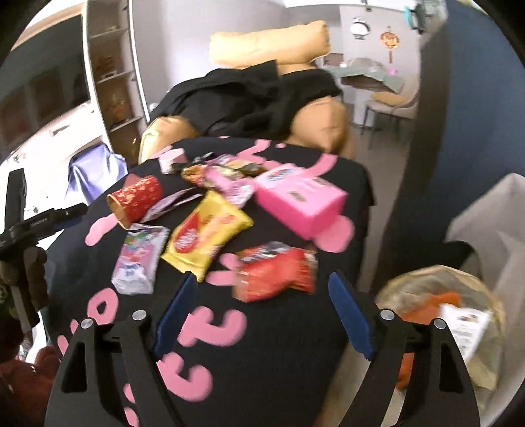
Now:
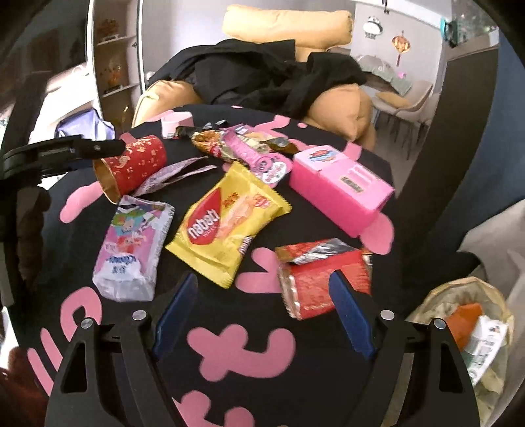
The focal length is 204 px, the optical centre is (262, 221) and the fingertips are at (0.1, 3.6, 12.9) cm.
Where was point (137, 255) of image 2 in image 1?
[142, 263]
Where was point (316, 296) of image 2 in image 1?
[260, 286]
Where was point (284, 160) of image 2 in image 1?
[252, 182]
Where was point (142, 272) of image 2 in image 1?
[145, 274]
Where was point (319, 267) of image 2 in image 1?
[265, 265]
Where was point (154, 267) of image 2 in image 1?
[153, 270]
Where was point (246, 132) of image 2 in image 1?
[226, 161]
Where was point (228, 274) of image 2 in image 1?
[201, 272]
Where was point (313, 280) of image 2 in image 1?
[259, 274]
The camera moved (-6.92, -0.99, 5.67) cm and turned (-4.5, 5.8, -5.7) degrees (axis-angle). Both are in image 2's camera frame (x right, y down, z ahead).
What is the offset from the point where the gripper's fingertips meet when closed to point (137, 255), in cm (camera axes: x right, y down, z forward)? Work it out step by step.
In image 1: (142, 263)
Lens distortion: too large to triangulate
Depth by eye ≈ 14.9 cm
Right of the camera ≈ -10.7 cm
Down from the camera ≈ 2.9 cm
Offset = (right, down, depth) - fingertips = (-10.7, 2.9, 14.9) - (0.1, 3.6, 12.9) = (-10.8, -0.7, 2.0) cm
Between the fingers? no
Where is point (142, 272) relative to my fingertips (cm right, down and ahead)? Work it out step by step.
In image 1: (145, 274)
Lens distortion: too large to triangulate
Depth by eye ≈ 14.0 cm
Right of the camera ≈ -9.8 cm
Down from the camera ≈ 4.1 cm
Offset = (right, down, depth) - fingertips = (-9.8, 4.1, 14.0) - (0.1, 3.6, 12.9) = (-9.9, 0.5, 1.1) cm
Between the fingers? no
